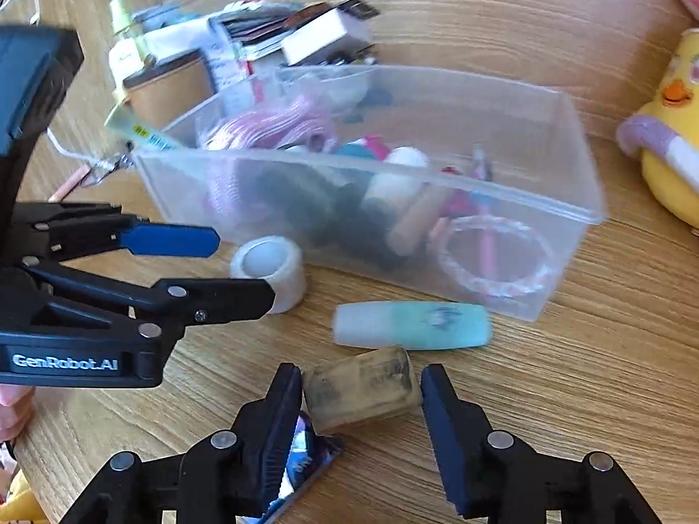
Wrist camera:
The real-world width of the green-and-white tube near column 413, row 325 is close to 2.3 centimetres.
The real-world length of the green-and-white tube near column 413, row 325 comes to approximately 7.4 centimetres.
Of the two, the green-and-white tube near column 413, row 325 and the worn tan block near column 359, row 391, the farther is the green-and-white tube.
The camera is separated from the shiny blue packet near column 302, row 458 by 12.5 centimetres.
